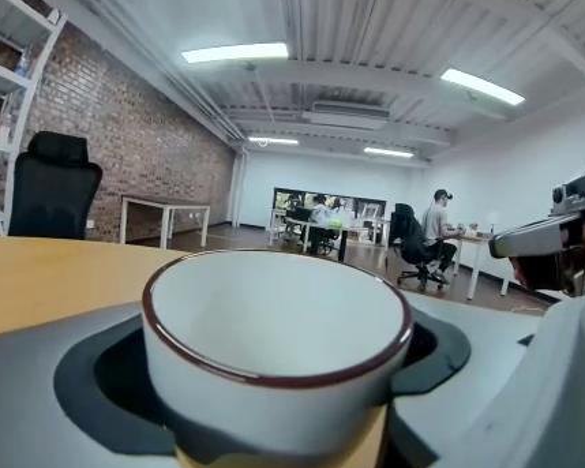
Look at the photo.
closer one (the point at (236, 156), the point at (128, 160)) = The point at (128, 160)
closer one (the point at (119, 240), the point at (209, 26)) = The point at (209, 26)
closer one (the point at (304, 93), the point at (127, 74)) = The point at (127, 74)
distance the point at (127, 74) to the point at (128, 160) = 1.07 metres
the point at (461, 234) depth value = 2.22 metres
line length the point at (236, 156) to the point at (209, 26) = 3.68 metres
